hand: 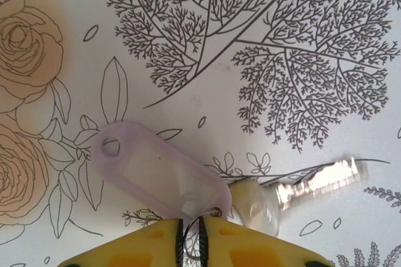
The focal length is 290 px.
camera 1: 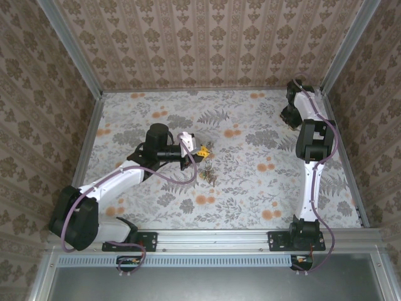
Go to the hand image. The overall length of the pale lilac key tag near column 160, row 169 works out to 0.045 meters.
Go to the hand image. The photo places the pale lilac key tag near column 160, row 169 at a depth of 0.094 meters.
